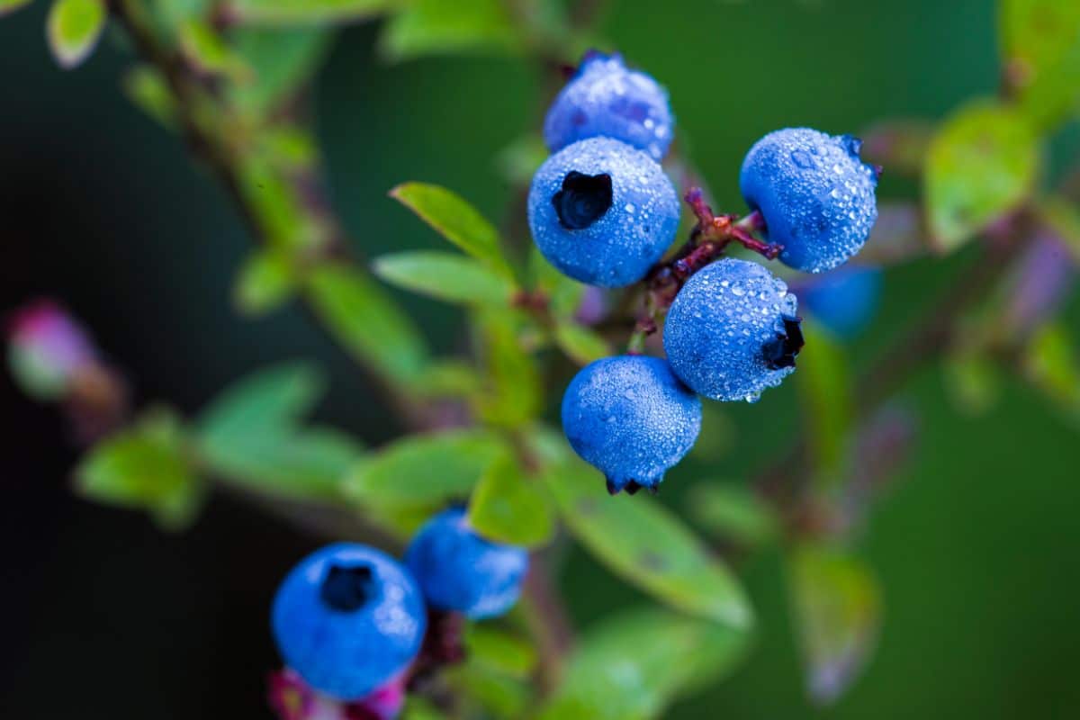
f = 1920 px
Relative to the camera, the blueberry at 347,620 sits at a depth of 11.5 centimetres.
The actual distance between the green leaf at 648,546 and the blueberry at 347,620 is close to 2.9 centimetres.
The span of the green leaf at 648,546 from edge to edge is 0.6 centimetres.
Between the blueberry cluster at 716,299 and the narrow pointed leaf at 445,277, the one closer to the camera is the blueberry cluster.
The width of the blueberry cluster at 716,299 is 2.2 centimetres.
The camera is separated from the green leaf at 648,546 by 13.7 centimetres.
